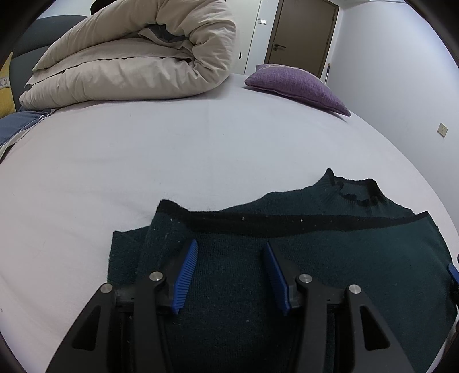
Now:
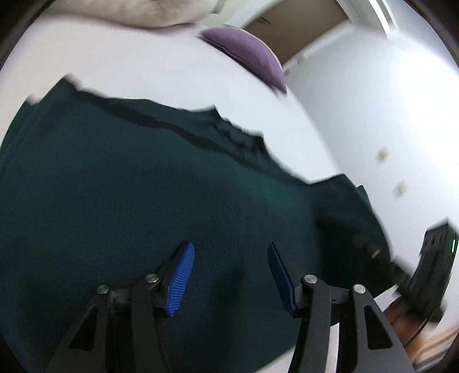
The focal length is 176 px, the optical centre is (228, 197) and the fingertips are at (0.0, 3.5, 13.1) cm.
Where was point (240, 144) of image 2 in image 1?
[364, 201]
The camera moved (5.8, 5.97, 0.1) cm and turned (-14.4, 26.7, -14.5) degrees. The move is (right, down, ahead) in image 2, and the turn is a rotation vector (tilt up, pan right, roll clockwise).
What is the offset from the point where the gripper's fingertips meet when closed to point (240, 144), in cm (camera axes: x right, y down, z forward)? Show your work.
Match in image 1: (364, 201)
Lens distortion: too large to triangulate
Depth ≈ 22.4 cm
Right of the camera ≈ 1.5 cm
Down from the camera ≈ -7.1 cm
Offset = (right, down, depth) − fingertips = (1.5, -7.1, 22.4) − (0.0, 3.5, 13.1) = (1.5, -10.6, 9.3) cm
Between the fingers? no
